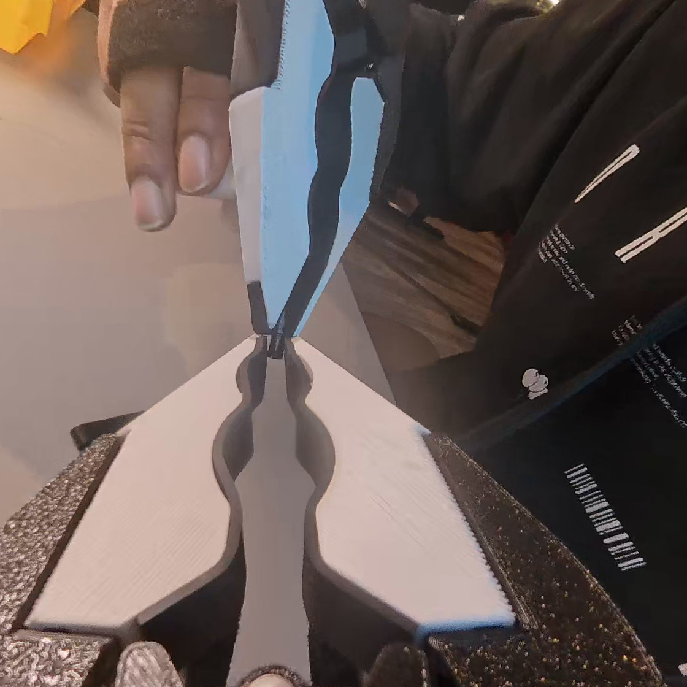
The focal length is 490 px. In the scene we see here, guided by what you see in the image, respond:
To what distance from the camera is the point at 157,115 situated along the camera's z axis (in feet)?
0.508

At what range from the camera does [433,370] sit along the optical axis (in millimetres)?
370

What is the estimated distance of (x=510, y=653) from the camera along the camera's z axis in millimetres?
60

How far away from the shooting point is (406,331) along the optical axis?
0.487m

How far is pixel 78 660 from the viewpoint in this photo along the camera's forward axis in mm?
53

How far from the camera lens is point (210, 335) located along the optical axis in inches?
11.00

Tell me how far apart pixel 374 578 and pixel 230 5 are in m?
0.158

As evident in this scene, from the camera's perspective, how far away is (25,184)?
0.273m

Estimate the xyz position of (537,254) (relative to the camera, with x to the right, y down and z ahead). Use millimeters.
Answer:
(110, -50, 310)

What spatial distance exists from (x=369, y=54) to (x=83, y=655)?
197 mm

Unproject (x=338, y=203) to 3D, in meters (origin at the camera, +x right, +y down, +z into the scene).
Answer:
(-0.003, -0.044, 0.164)

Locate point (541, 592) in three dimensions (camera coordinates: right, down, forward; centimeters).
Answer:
(2.7, 3.5, 6.9)

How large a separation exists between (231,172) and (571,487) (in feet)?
0.668

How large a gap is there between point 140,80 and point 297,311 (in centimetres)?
8.6

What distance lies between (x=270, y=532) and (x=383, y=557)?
152 millimetres

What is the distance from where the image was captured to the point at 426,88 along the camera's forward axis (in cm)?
37.0

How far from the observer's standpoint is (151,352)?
0.241 meters
